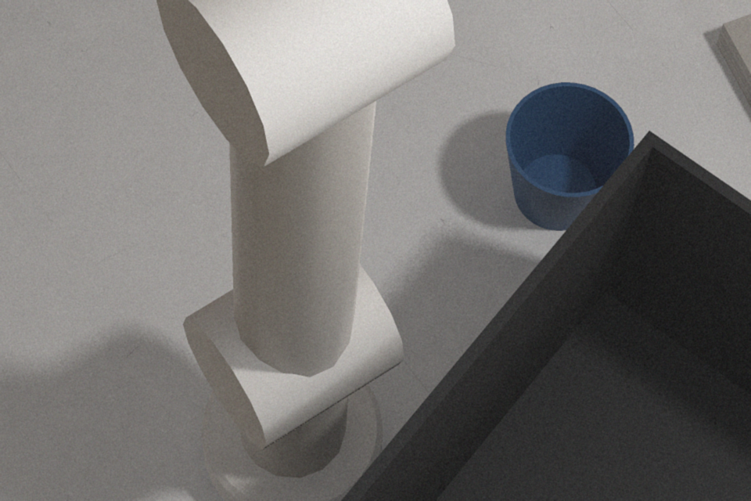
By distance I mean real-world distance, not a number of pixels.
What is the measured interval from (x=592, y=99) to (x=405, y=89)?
0.488ft

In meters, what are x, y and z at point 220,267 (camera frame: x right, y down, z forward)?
(-0.105, 0.011, 1.559)

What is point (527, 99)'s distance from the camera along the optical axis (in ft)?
5.022

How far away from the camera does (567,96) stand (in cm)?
154.5

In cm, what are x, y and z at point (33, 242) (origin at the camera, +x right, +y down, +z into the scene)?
(-23.4, -0.6, 156.1)

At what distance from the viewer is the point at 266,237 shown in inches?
44.57

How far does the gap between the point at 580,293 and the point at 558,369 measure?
0.083 metres

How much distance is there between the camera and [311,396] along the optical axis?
130.8 centimetres

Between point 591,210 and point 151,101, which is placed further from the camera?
point 151,101

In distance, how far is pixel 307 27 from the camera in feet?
3.116

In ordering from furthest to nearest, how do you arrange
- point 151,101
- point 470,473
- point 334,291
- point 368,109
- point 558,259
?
point 151,101
point 470,473
point 558,259
point 334,291
point 368,109

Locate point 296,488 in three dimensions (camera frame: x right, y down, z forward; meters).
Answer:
(-0.051, 0.152, 1.459)

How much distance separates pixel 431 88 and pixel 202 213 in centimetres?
18.9

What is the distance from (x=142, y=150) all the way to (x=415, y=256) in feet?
0.672

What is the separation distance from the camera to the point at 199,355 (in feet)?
4.429

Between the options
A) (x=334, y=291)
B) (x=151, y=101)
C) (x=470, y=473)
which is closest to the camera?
(x=334, y=291)

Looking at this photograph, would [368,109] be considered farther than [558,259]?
No

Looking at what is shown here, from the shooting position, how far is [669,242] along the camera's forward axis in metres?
1.441

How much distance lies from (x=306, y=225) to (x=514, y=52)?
22.04 inches

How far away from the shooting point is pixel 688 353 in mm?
1542

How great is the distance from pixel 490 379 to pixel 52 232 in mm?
355

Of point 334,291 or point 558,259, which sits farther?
point 558,259

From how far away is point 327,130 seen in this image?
101.8cm
